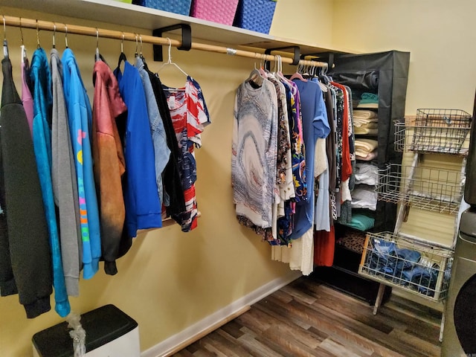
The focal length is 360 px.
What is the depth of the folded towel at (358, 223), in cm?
244.9
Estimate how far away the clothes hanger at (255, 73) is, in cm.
199.6
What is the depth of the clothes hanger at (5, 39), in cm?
115.5
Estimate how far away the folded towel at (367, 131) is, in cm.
239.5
